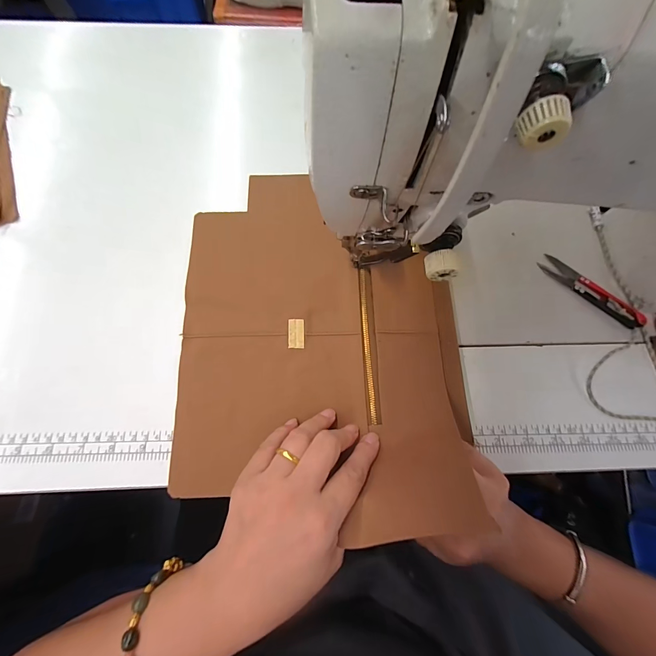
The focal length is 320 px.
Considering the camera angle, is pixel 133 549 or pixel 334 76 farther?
pixel 133 549

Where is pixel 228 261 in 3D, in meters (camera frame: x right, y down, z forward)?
(-0.100, -0.067, 0.318)

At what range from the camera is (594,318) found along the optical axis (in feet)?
1.011

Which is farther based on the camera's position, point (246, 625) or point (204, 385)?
point (204, 385)

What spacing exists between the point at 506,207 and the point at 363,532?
1.100 ft

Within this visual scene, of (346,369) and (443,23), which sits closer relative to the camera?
(443,23)

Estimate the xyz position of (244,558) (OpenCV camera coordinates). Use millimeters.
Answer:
(-53, 146, 200)

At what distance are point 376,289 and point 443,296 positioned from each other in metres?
0.067

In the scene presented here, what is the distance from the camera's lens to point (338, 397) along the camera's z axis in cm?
28.4

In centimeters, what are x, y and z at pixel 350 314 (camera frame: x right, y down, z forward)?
(2.1, -1.3, 30.2)

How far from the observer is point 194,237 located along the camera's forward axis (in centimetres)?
32.1

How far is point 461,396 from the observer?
28.5 cm

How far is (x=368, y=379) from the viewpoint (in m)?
0.289

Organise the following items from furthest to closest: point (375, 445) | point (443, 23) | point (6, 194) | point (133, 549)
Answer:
point (133, 549), point (6, 194), point (375, 445), point (443, 23)

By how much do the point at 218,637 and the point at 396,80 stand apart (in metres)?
0.304

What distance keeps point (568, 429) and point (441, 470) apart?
144 mm

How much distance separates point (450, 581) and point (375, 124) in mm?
486

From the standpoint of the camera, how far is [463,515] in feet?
0.693

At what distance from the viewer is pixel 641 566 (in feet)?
1.544

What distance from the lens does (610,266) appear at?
0.319 metres

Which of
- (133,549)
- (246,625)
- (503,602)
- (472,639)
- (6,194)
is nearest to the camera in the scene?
(246,625)

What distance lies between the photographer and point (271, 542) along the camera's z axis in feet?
0.652

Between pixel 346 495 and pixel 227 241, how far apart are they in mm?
257
